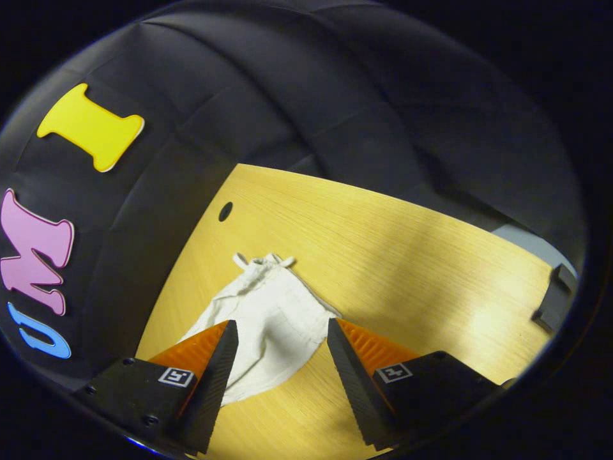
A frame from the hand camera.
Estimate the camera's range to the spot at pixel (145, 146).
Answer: 12.9 inches
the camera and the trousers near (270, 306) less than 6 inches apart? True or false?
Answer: False
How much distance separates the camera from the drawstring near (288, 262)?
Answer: 8.9 inches
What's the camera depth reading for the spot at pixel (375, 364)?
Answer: 2.9 inches
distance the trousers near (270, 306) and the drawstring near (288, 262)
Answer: 2.4 inches
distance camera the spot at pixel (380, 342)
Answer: 3.7 inches
